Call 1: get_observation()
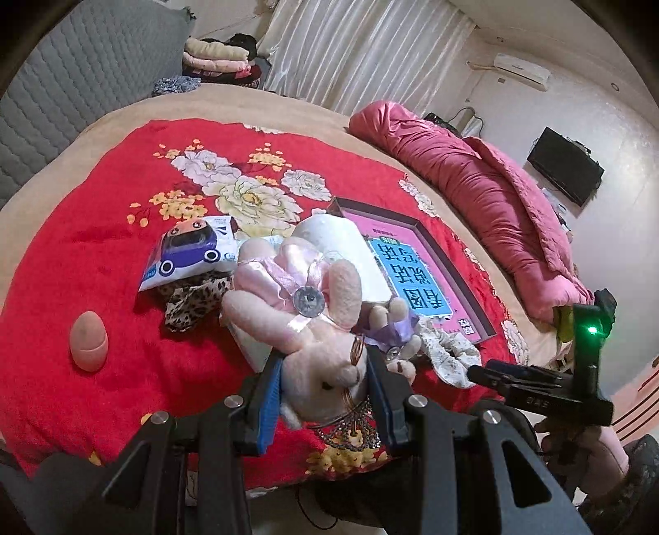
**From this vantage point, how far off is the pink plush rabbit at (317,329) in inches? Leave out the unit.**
4.4

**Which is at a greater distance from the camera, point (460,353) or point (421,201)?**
point (421,201)

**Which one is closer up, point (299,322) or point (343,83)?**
point (299,322)

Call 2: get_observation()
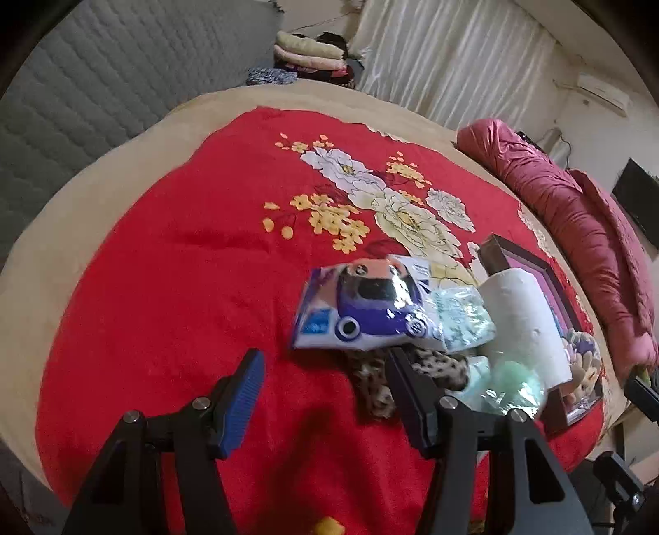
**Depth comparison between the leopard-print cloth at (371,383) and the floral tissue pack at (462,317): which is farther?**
floral tissue pack

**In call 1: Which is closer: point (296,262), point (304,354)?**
point (304,354)

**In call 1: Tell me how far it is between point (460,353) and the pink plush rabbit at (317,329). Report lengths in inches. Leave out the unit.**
9.3

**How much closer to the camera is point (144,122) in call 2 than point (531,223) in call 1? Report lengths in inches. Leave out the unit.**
9.3

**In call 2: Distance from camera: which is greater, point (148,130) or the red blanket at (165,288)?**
point (148,130)

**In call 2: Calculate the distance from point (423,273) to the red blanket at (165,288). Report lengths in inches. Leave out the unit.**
7.7

